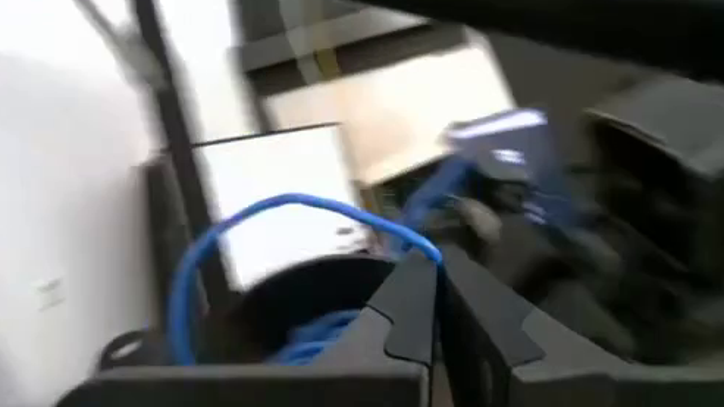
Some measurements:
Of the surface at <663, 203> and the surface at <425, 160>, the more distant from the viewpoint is the surface at <425, 160>.
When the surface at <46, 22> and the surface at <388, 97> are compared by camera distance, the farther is the surface at <388, 97>.
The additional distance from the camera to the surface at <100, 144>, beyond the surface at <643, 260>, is 2.50 m.
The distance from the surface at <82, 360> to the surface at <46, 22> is 1.73 m.
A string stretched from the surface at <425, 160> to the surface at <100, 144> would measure 1.96 m.
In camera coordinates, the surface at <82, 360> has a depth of 2.44 m.
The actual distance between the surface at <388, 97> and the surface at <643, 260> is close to 3.17 m.
